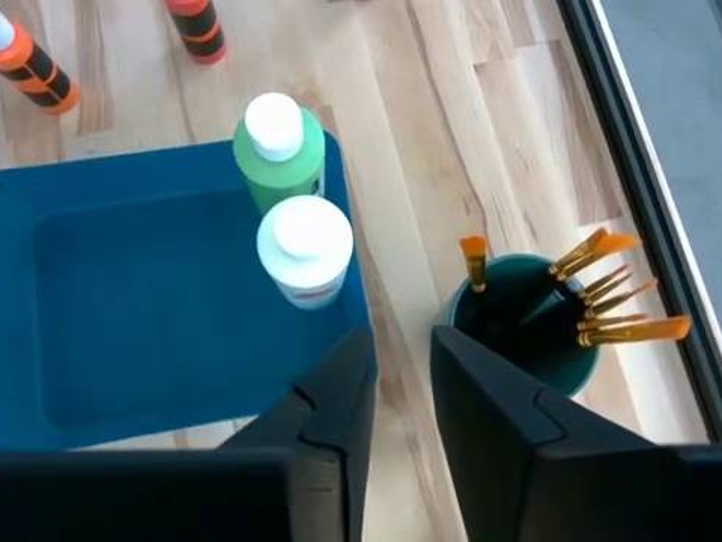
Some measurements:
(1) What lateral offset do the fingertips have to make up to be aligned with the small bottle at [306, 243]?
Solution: Estimate: 1.5 inches left.
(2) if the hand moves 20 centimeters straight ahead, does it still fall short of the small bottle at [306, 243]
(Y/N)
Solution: N
